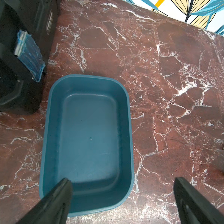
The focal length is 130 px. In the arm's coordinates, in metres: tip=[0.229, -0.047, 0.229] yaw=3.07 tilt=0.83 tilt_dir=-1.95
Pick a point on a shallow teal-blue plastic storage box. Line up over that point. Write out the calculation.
Shallow teal-blue plastic storage box: pixel (87, 135)
Going straight down, the gripper lands at: (93, 164)
Error right in the picture ≈ -0.019 m
Error up in the picture ≈ 0.061 m
Picture right, in the arm's axes = (cos(yaw), sin(yaw)) = (cos(3.07), sin(3.07)) = (-0.997, 0.072)
Picture up, in the arm's axes = (-sin(yaw), cos(yaw)) = (-0.072, -0.997)
Move = error right · picture right + error up · picture up = -0.019 · (-0.997, 0.072) + 0.061 · (-0.072, -0.997) = (0.015, -0.062) m
Target = tip + move = (0.229, -0.047) + (0.015, -0.062) = (0.244, -0.109) m
Length of the move = √(0.015² + (-0.062)²) = 0.064 m
Already lined up (within 0.02 m)? 0.064 ≥ 0.02, so no
